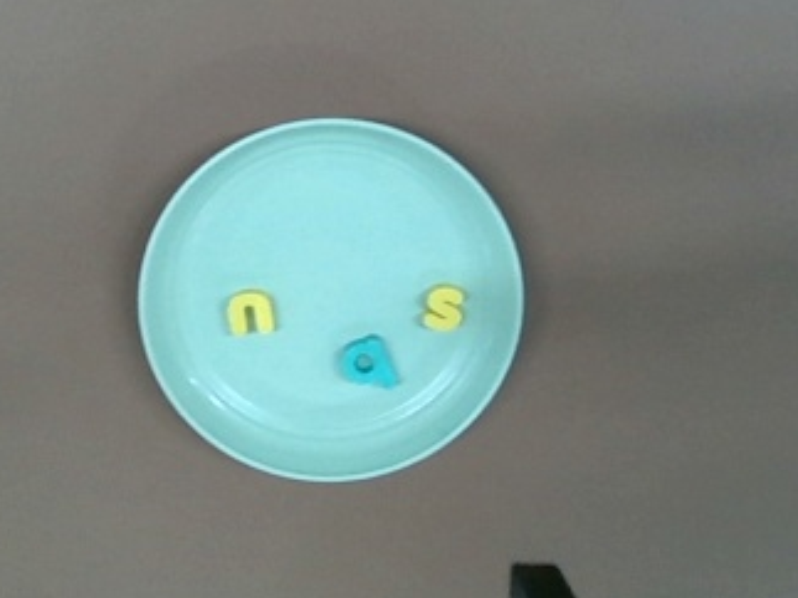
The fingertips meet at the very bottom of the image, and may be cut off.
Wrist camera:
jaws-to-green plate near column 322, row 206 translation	2.6 centimetres to the right, then 3.6 centimetres up, then 34.6 centimetres forward
